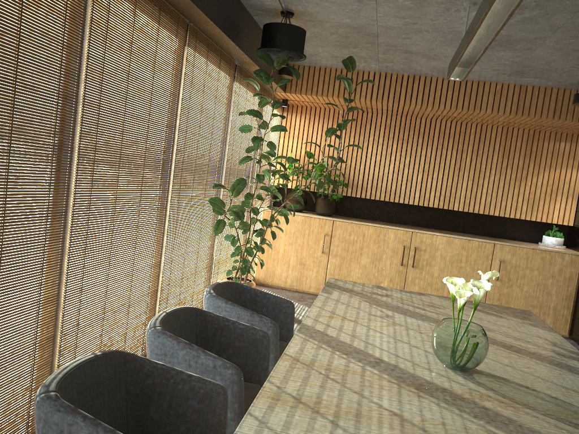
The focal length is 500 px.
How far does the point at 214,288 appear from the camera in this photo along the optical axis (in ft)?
12.3

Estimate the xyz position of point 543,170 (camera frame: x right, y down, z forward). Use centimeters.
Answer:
(402, -74, 794)

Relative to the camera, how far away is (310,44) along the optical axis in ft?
20.4

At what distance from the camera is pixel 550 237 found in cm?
774

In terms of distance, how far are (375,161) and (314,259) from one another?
79.3 inches

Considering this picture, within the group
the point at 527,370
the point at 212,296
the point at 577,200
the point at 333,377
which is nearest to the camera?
the point at 333,377

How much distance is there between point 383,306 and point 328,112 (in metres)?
5.23

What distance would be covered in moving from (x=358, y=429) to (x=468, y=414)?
0.57 meters

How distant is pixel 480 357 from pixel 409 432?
0.86 m

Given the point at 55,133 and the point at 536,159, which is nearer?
the point at 55,133

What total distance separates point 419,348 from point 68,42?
2704mm

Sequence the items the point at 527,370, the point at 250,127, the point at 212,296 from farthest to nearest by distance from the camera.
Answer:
the point at 250,127 → the point at 212,296 → the point at 527,370

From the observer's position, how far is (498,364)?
9.34 ft

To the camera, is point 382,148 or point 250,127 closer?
point 250,127

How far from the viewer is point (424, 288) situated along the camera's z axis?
25.6 ft

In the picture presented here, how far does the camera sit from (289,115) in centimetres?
864

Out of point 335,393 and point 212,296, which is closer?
point 335,393

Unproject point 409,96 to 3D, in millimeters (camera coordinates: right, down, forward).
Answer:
(1717, -1725, 7164)

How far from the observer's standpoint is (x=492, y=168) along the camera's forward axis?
8.08 meters

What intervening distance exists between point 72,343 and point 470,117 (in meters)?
6.36

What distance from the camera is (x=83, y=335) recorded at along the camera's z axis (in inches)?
137

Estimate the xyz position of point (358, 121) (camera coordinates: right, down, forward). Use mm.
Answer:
(1164, -1601, 8427)

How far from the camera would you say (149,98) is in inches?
155
